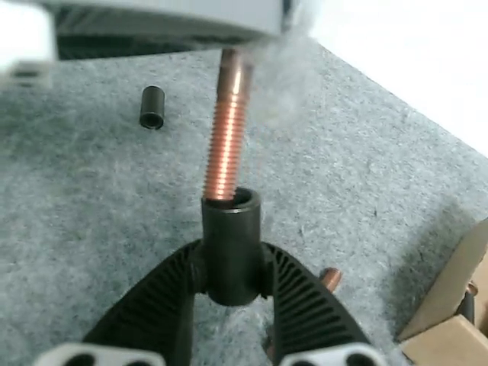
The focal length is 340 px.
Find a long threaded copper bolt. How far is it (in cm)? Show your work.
Location: (236, 69)
Endpoints: (219, 200), (238, 50)
Size in the image = sqrt((238 - 219)^2 + (200 - 50)^2) = 151 px
True size: about 4.7 cm
Depth = focal length * true size / size in the image = 340 * 4.7 / 151 = 10.6 cm
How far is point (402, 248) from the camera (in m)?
0.260
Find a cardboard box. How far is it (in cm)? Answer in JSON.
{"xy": [438, 337], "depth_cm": 18.2}
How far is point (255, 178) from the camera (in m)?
0.263
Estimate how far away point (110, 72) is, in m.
0.300
